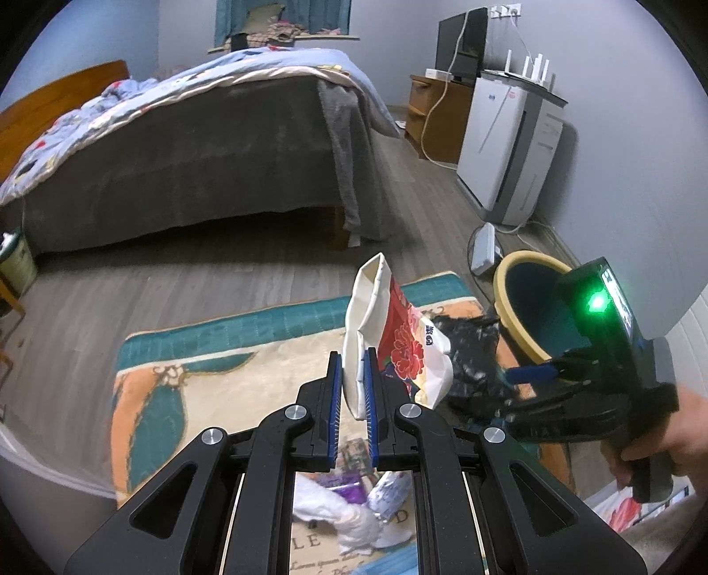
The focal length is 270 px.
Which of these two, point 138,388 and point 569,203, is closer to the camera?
point 138,388

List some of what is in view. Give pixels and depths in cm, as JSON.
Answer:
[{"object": "paper bag", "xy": [390, 336], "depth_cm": 15.0}]

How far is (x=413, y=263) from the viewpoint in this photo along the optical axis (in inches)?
30.34

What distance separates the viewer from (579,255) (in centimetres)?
73.9

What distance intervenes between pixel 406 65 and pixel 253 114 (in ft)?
8.786

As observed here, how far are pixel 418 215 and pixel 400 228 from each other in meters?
0.129

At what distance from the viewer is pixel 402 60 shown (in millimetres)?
2066

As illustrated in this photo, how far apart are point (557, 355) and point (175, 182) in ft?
3.287

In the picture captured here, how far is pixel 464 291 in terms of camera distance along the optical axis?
1.224ft

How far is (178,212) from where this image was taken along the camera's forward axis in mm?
641

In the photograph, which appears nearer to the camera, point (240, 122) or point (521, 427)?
point (521, 427)

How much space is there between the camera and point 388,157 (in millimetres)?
1361

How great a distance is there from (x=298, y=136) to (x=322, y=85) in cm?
13.6

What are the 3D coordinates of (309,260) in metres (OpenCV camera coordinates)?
(-0.124, -0.088, 0.749)

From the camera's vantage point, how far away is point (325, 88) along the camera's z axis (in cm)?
48.1

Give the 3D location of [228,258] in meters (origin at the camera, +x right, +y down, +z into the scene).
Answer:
(-0.369, -0.098, 0.736)

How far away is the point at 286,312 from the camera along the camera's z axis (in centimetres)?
32.8

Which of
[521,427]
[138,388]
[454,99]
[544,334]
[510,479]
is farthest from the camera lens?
[454,99]
